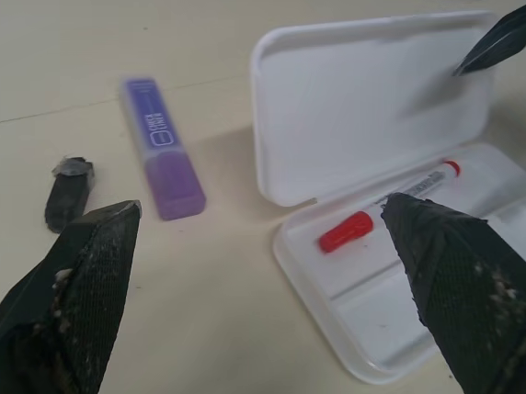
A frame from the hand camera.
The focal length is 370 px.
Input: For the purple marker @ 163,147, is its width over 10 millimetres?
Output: Yes.
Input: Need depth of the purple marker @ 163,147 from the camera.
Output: Somewhere near 8.5 inches.
